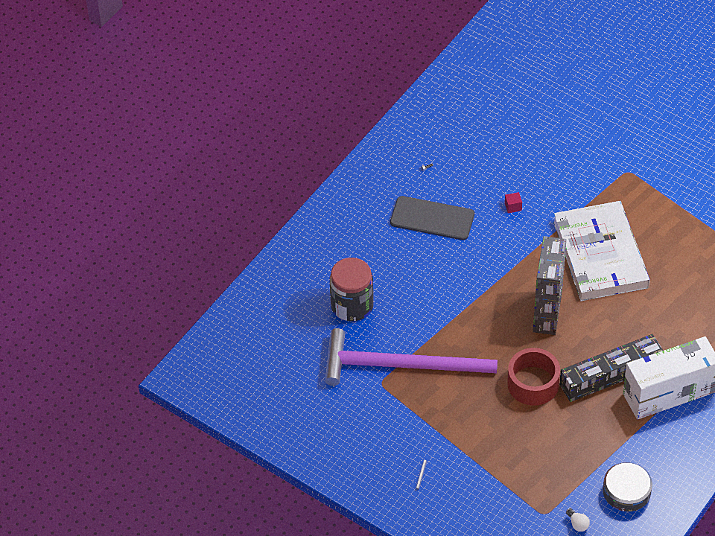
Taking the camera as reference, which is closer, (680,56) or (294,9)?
(680,56)

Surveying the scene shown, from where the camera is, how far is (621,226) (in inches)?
173.10

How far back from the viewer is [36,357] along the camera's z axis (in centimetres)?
540.1

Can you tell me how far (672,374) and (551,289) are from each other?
0.872ft

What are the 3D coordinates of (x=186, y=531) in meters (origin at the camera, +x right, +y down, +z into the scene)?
(-0.378, 0.584, 5.111)

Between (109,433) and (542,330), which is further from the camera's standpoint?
(109,433)

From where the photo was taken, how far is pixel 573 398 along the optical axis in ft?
13.74

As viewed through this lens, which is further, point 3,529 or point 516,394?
point 3,529

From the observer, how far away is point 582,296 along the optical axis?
4.32 m

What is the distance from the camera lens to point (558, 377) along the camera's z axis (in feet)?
13.68

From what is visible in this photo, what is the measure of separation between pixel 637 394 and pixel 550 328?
0.770 ft

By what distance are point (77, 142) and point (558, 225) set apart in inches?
70.09

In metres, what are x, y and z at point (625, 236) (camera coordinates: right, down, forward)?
(0.508, -0.060, 4.383)

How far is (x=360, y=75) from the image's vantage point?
590.9 centimetres

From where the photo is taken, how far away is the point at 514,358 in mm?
4195

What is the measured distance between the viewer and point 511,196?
444.7 cm

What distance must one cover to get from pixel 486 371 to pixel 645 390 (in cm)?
30.3
